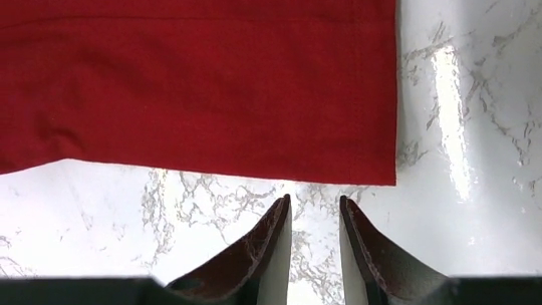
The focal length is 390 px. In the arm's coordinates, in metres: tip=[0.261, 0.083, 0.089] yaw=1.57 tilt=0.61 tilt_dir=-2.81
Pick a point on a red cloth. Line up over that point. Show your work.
Red cloth: at (211, 41)
Going straight down, the gripper lands at: (343, 153)
Gap right in the picture ≈ -0.073 m
Gap up in the picture ≈ 0.059 m
Picture right, in the arm's axes = (cos(yaw), sin(yaw)) = (cos(1.57), sin(1.57)) = (0.001, 1.000)
Picture up, in the arm's axes = (-sin(yaw), cos(yaw)) = (-1.000, 0.001)
Move = gap right × picture right + gap up × picture up = -0.073 × (0.001, 1.000) + 0.059 × (-1.000, 0.001) = (-0.059, -0.073) m
New position = tip + move = (0.261, 0.083) + (-0.059, -0.073) = (0.202, 0.010) m
Length of the move = √((-0.059)² + (-0.073)²) = 0.094 m
Lined up before moving (within 0.02 m)? 0.094 ≥ 0.02, so no
